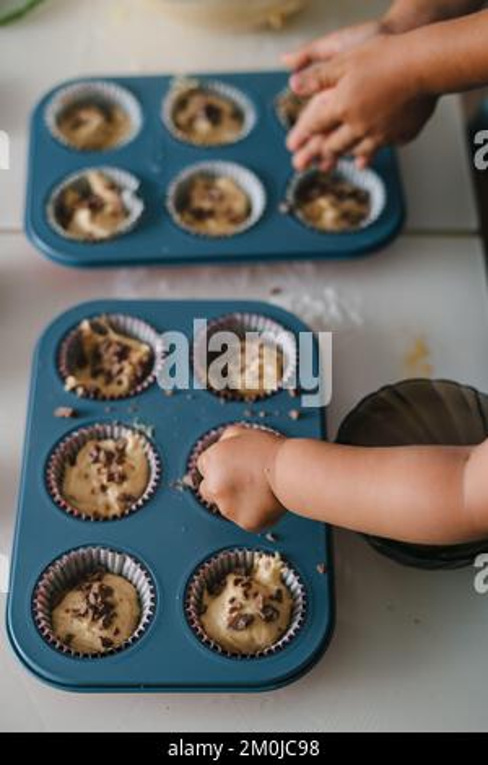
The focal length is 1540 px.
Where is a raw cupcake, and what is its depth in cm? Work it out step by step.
Pixel: (249, 607)
Edge pixels: (218, 645), (282, 562)
Size in pixels = √((282 − 218)² + (645 − 562)²) = 105 px
Physical size ≈ 6.0 cm
Depth = focal length × physical size / size in pixels = 1540 × 6.0 / 105 = 88.0 cm
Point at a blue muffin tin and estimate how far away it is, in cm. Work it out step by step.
Pixel: (160, 523)
Edge pixels: (117, 301), (192, 689)
Size in pixels = √((192 − 117)² + (689 − 301)²) = 395 px
Physical size ≈ 23.0 cm
Depth = focal length × physical size / size in pixels = 1540 × 23.0 / 395 = 89.7 cm
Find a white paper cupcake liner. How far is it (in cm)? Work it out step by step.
Pixel: (218, 575)
Edge pixels: (189, 583), (305, 617)
Size in pixels = √((305 − 189)² + (617 − 583)²) = 121 px
Physical size ≈ 7.0 cm
Depth = focal length × physical size / size in pixels = 1540 × 7.0 / 121 = 89.1 cm
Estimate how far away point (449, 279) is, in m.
1.042
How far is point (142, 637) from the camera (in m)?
0.862
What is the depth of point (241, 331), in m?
1.004
